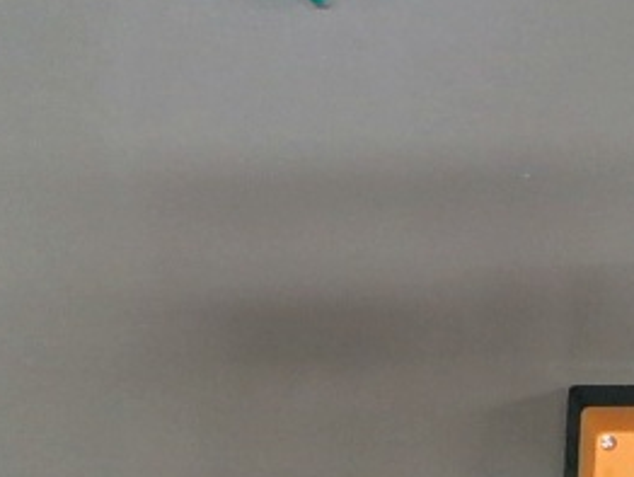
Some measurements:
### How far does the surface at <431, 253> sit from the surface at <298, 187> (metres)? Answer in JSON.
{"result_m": 0.087}

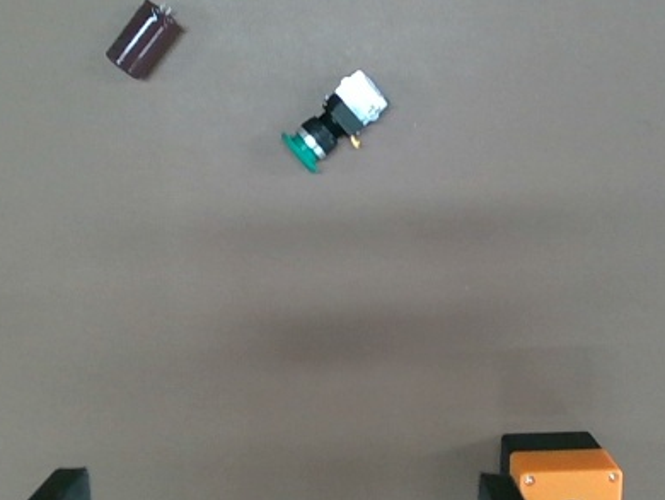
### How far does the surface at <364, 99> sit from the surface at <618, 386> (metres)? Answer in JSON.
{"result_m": 0.316}

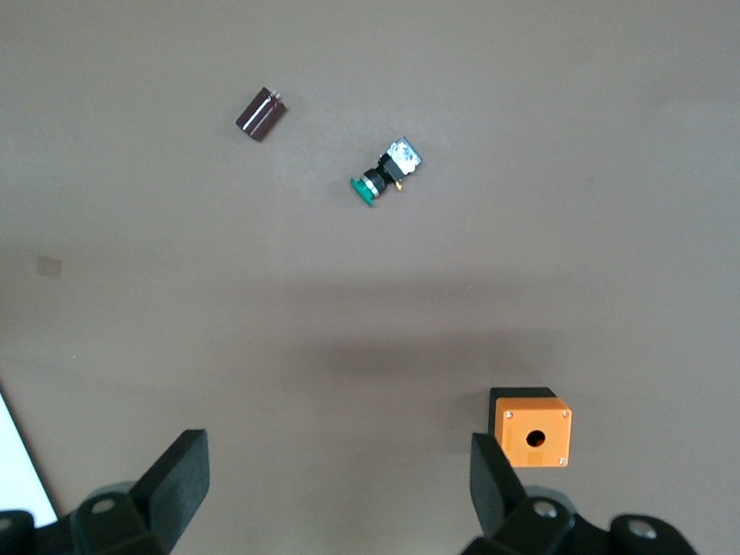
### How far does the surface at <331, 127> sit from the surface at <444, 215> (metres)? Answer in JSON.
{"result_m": 0.164}

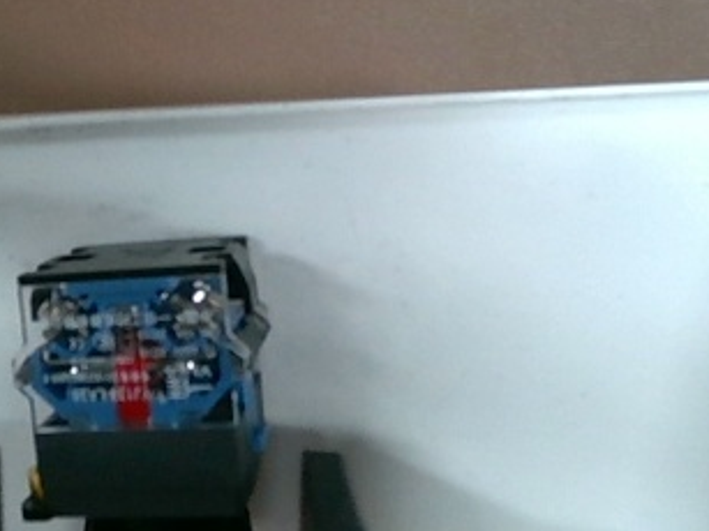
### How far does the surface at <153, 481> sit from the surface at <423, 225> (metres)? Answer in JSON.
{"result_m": 0.082}

